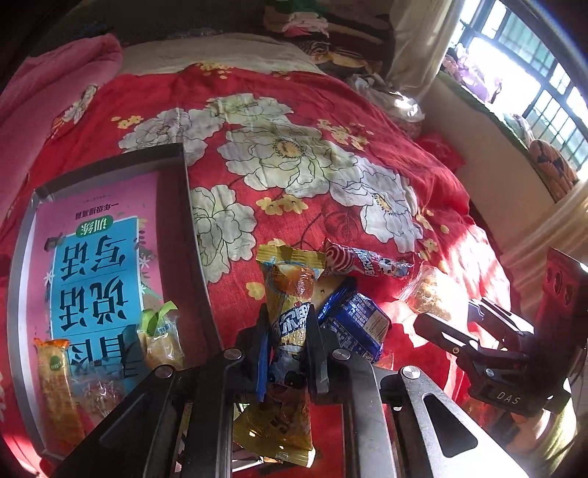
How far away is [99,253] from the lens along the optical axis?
0.528 ft

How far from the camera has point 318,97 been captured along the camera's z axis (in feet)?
1.388

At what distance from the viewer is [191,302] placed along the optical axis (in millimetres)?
167

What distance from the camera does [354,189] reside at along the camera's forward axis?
24.7 centimetres

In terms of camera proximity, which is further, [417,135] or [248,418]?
[417,135]

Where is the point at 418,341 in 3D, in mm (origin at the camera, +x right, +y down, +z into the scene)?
(130, 90, 188)

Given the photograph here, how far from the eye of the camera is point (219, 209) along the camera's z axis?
8.51 inches

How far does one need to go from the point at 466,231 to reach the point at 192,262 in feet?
1.304

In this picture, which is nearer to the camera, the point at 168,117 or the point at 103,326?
the point at 103,326

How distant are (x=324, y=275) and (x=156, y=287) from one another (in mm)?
144

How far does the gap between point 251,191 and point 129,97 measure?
14.94 inches

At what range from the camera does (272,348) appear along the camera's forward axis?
9.1 cm

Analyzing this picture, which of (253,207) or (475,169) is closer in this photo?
(253,207)

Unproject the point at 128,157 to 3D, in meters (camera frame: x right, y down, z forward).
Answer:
(-0.183, -0.108, 0.193)

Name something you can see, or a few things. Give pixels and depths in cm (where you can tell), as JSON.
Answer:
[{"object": "orange packet", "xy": [55, 382]}, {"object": "pink quilt", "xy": [44, 96]}, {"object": "long yellow-and-blue snack packet", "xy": [290, 294], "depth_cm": 10.4}, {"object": "blue biscuit packet", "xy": [357, 324], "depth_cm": 17.2}, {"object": "grey tray", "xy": [176, 206], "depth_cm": 20.3}, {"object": "red flowered blanket", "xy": [294, 154], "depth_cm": 27.7}]

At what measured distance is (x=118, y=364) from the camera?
0.408 ft

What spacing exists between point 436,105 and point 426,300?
1.716m

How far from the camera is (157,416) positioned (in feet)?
0.143
